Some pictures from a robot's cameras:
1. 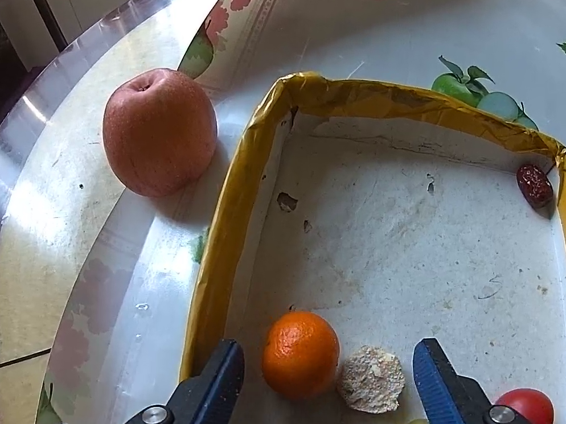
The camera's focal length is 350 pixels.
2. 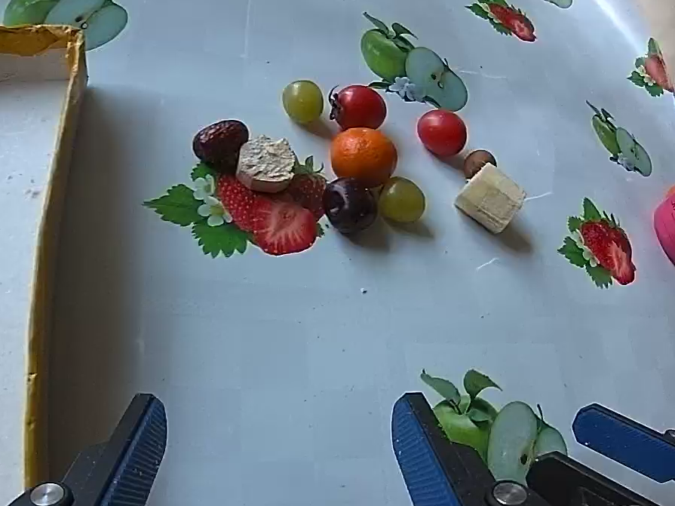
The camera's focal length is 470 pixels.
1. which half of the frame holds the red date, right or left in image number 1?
right
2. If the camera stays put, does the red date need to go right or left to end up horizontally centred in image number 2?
right
